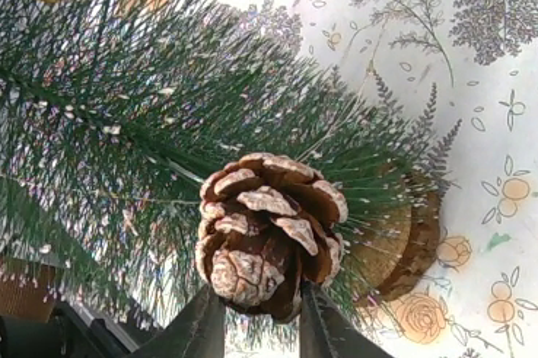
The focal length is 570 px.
Q1. From the tips of the fingers, how far is it to the frosted pine cone? Measure in inches. Leave out the unit.
A1. 1.0

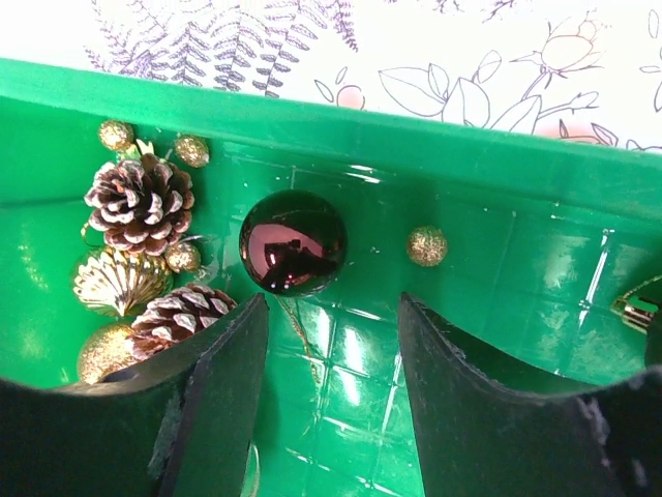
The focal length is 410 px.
Q2. From the tips of the fingers, how far is it to the green tray seen at 497,171? Measure in inches. Leave out the unit.
A2. 3.4

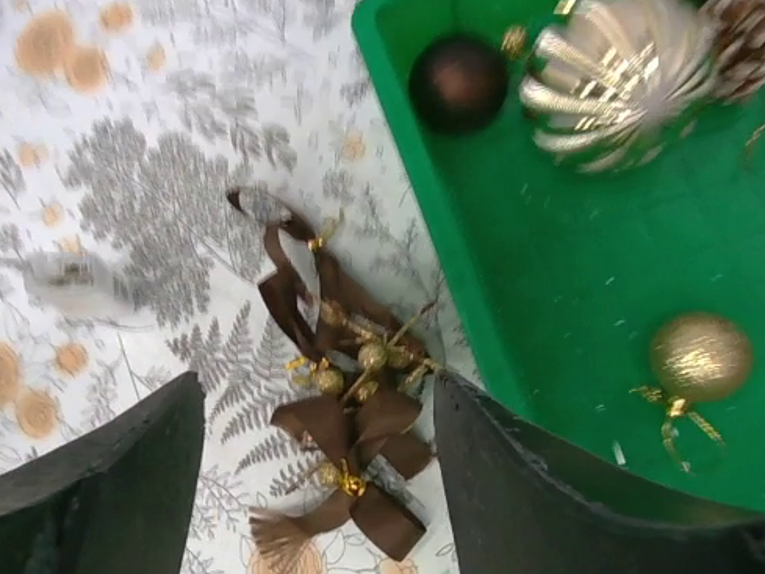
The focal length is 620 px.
Q3. From the tips of the fingers, how far is it to the dark brown ball seen at 457,80? Measure in inches. Leave out the unit.
A3. 7.6

